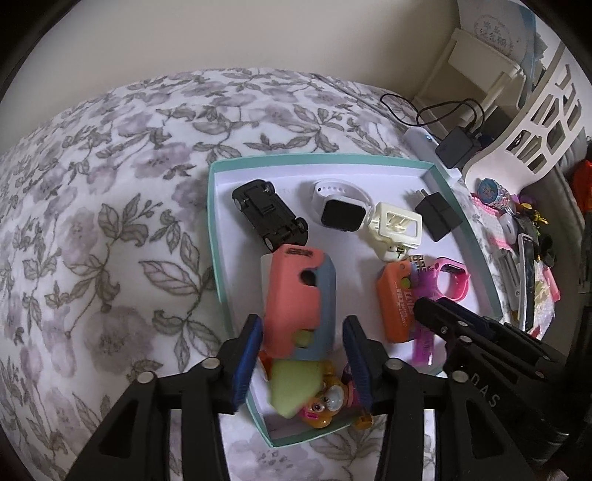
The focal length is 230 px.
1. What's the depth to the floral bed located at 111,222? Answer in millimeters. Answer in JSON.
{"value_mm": 165}
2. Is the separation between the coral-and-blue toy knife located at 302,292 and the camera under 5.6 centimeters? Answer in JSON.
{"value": false}
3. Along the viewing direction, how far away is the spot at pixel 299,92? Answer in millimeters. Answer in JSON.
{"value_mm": 306}
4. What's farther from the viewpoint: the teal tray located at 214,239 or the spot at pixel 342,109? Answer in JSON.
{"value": "spot at pixel 342,109"}
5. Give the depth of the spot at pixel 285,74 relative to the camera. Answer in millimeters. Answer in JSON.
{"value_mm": 330}
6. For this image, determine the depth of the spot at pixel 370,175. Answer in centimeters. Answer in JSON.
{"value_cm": 25.0}
